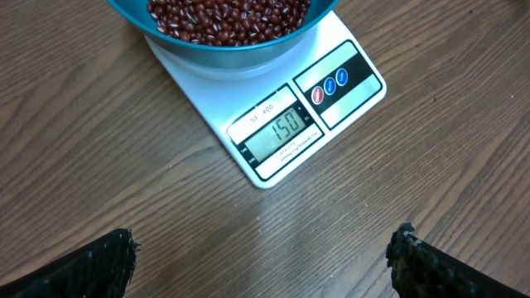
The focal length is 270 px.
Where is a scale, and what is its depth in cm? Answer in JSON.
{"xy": [278, 106], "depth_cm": 22.8}
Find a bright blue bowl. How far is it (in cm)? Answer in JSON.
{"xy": [224, 57], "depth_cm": 15.8}
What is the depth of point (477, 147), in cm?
26.2
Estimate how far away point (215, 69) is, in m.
0.199
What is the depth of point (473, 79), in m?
0.273
